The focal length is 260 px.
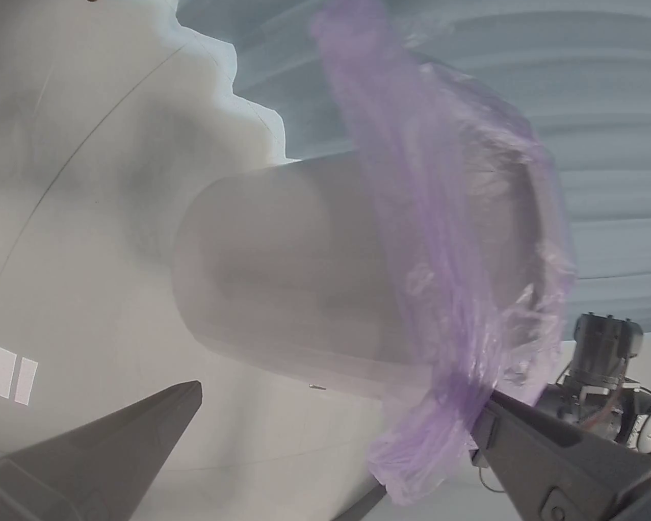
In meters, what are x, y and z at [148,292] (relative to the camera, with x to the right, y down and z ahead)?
(-0.288, 0.054, 0.378)

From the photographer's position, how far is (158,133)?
0.388 meters

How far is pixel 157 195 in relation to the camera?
0.393 metres

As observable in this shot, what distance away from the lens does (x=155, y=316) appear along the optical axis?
1.269ft

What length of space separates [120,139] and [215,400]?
513 mm

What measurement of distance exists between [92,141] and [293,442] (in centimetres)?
85.7

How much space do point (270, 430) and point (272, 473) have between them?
0.140 m

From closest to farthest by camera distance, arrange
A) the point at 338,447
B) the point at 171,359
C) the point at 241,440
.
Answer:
the point at 171,359
the point at 241,440
the point at 338,447

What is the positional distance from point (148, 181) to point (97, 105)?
0.497 feet

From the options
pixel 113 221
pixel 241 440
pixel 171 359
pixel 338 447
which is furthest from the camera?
pixel 338 447

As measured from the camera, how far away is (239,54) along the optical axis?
0.484 meters

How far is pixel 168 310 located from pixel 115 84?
1.295 feet

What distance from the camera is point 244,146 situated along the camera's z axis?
1.895ft

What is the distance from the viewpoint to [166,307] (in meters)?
0.406

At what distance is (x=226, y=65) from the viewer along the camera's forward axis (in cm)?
49.9

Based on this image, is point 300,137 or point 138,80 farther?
point 300,137

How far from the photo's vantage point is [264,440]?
0.587 meters

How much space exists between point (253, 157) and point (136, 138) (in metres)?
0.292

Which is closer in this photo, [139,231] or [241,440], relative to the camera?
[139,231]

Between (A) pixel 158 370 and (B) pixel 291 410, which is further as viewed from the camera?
(B) pixel 291 410

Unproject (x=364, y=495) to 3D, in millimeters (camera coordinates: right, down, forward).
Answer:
(226, 1327, 1185)

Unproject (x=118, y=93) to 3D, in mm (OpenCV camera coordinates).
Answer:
(-337, -271, 311)

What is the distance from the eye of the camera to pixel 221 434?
1.568 feet
